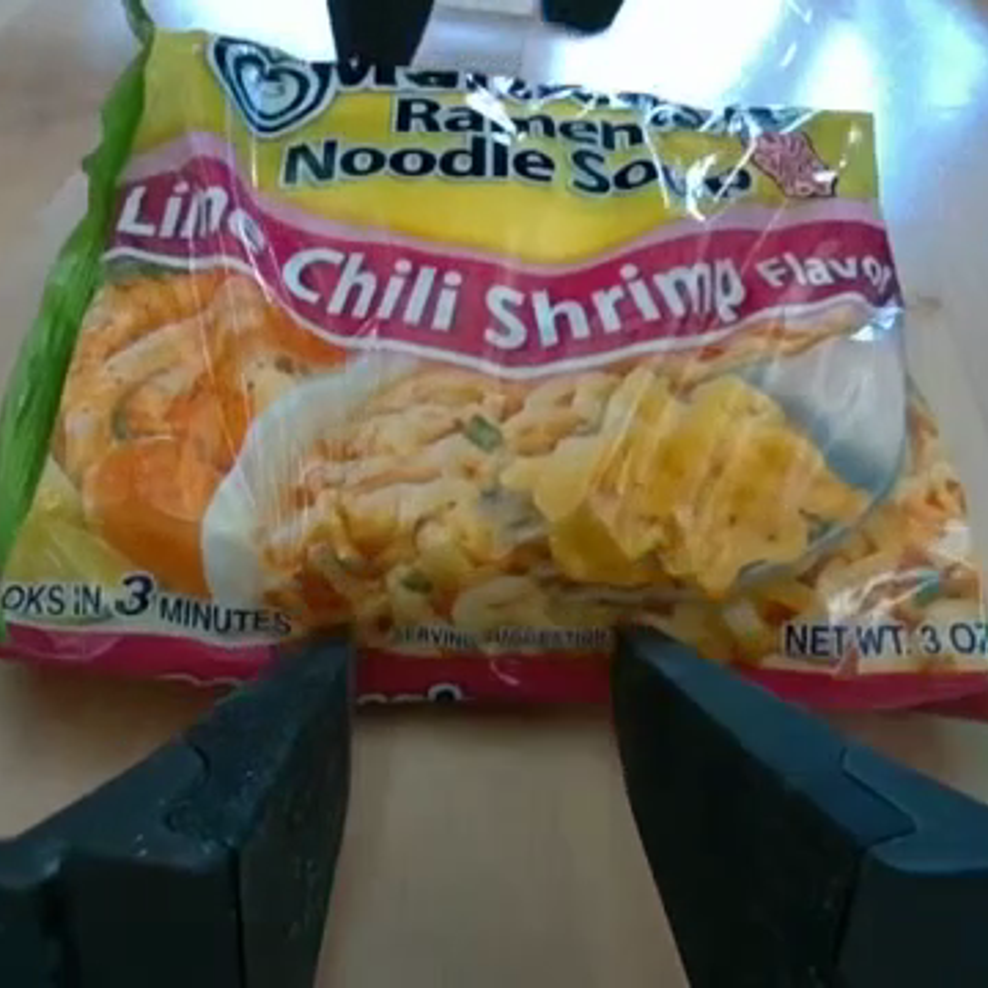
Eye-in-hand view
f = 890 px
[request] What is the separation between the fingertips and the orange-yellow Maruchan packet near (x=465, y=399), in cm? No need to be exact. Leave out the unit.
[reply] 3
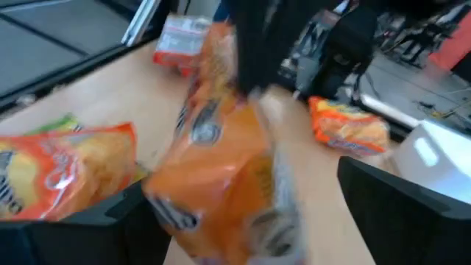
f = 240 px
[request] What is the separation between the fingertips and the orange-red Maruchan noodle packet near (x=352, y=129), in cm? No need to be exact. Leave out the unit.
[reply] 34
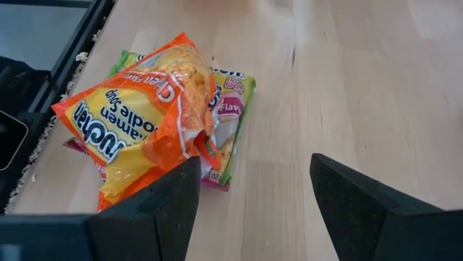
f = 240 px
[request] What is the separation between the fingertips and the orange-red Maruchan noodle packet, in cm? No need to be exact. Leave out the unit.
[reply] 7
